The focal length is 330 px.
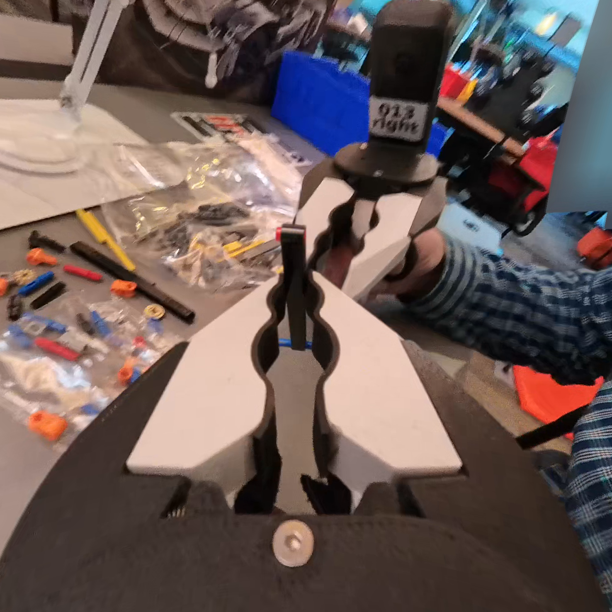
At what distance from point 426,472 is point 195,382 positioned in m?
0.054

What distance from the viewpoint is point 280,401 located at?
0.230m

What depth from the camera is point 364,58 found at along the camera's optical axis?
12.109ft

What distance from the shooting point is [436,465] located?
64mm

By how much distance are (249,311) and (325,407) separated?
0.145ft

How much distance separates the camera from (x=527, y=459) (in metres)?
0.066

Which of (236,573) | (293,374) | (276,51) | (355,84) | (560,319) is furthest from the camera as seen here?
(355,84)

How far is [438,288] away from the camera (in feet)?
1.040

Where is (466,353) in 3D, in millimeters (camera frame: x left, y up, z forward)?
(-170, -51, 361)

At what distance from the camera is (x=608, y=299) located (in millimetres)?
333

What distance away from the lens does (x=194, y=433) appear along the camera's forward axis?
68 millimetres

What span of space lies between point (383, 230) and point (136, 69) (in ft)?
1.569

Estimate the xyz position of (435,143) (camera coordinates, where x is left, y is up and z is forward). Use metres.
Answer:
(-0.227, 0.287, 0.604)

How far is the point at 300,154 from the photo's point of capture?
1.830 ft

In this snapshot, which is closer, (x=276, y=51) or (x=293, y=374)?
(x=293, y=374)

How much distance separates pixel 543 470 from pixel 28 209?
48.1 cm

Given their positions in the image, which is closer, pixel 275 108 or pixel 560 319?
pixel 560 319

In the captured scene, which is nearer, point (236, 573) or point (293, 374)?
point (236, 573)

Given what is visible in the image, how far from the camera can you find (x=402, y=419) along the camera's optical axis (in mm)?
73

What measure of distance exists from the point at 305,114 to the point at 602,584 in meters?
0.652

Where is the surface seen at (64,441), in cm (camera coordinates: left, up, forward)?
(12.1, -6.8, 16.2)

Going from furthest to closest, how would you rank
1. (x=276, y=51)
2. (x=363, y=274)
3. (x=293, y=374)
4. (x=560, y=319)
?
(x=276, y=51), (x=560, y=319), (x=293, y=374), (x=363, y=274)

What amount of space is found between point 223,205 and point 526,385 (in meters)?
1.756
